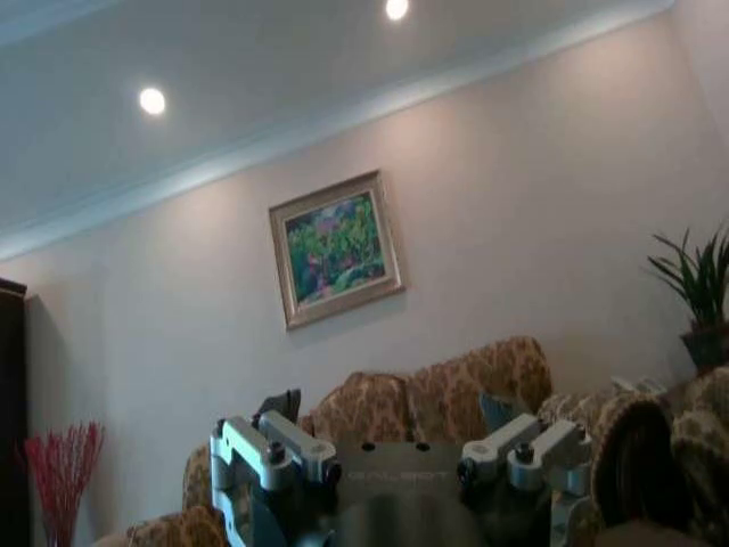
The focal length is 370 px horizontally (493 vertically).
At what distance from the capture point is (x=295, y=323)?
2354 mm

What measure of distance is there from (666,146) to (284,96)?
8.169ft

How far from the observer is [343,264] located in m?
2.411

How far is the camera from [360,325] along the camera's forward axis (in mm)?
2336

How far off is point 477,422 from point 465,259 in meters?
0.818

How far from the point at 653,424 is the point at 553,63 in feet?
6.569

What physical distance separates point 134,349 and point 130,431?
391mm

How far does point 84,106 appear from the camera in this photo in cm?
206.6

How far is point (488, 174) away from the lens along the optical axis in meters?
2.445

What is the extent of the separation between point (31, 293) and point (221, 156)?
151.1cm

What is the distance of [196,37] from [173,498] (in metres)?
1.992

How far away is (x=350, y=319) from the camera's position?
7.707 ft

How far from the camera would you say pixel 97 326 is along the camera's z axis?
2.481 m

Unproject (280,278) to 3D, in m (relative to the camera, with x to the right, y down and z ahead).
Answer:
(-0.569, -0.002, 2.414)

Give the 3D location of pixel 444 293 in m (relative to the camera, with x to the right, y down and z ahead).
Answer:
(0.481, 0.068, 2.327)

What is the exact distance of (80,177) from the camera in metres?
2.462

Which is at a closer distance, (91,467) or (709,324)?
(709,324)

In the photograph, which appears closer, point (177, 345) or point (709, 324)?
point (709, 324)

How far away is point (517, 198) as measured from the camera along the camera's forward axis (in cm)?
239.7

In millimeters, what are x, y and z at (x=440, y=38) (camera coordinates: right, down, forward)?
(469, -1174, 2401)
